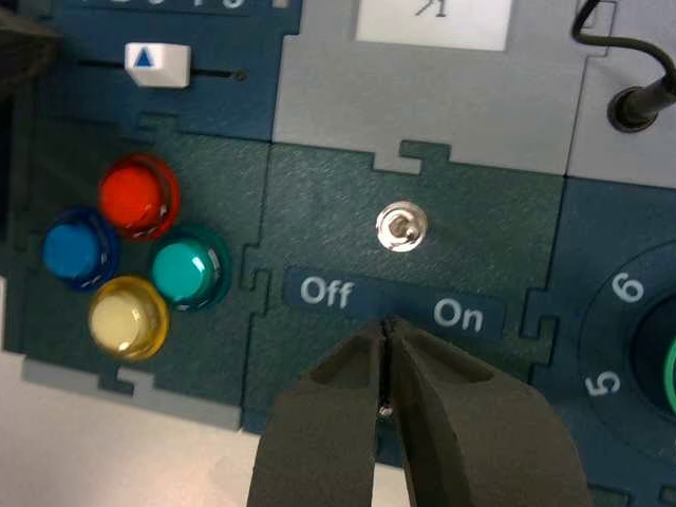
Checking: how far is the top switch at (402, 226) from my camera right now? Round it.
It's roughly 15 centimeters from the lens.
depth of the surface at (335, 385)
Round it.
About 9 centimeters from the camera.
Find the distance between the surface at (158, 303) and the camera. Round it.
The depth is 17 centimeters.
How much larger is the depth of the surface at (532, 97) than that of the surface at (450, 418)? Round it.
Around 7 centimeters deeper.
